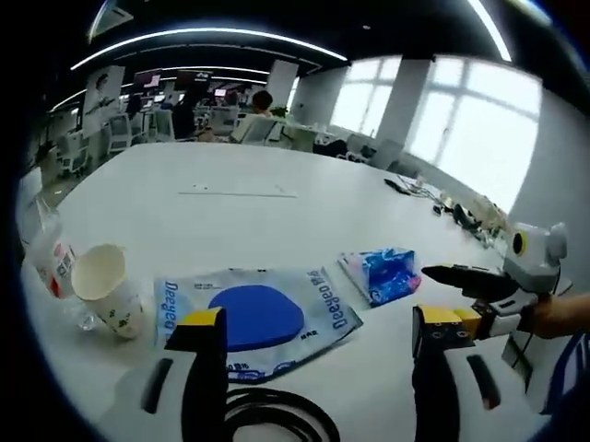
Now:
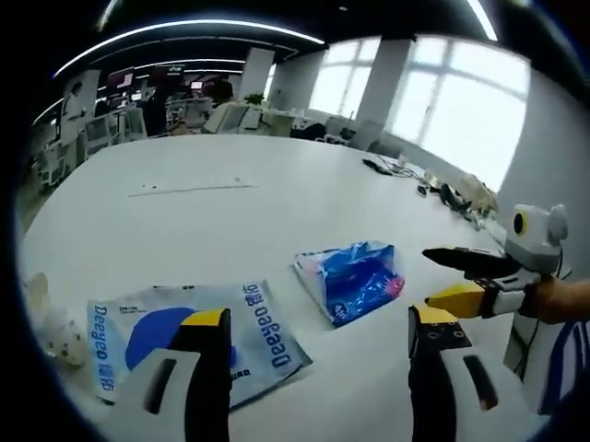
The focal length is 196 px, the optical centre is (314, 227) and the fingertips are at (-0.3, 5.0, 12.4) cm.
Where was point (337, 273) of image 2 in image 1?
[376, 266]
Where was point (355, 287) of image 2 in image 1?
[385, 280]
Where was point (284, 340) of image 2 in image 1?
[342, 308]
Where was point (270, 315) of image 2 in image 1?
[331, 291]
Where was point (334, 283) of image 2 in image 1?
[373, 273]
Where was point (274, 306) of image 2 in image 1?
[332, 286]
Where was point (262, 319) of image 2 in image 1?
[325, 294]
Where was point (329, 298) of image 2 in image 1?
[370, 284]
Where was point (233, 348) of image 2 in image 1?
[303, 315]
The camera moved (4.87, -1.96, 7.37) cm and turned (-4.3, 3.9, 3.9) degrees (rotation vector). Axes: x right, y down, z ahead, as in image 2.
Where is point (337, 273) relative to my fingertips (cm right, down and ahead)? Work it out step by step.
Match in image 1: (376, 266)
Lens distortion: too large to triangulate
Estimated depth ≈ 20.5 cm
Right of the camera ≈ 2.5 cm
Down from the camera ≈ 5.0 cm
From the fingertips = (right, down, depth) - fingertips = (2.5, 5.0, 20.5) - (-0.3, 5.0, 12.4) = (2.8, 0.0, 8.1) cm
Between the fingers? no
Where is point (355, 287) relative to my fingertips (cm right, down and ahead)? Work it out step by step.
Match in image 1: (385, 280)
Lens distortion: small
With the camera's turn undone = (385, 280) rotated by (4.3, -3.9, -3.9) degrees = (372, 259)
Parallax in y = 259 - 287 = -28 px
Pixels from centre = 259 - 227 = 32 px
Depth = (focal length · move down - pixels from centre · move ahead) / parallax = (196 · (-1.96) - 32 · 7.37) / (-28) = (-384.16 - 235.84) / (-28) = -620 / (-28) = 22.1 cm
Right of the camera ≈ 4.9 cm
Down from the camera ≈ 7.1 cm
From the fingertips = (right, down, depth) - fingertips = (4.9, 7.1, 22.1) - (-0.3, 5.0, 12.4) = (5.2, 2.1, 9.7) cm
Between the fingers? no
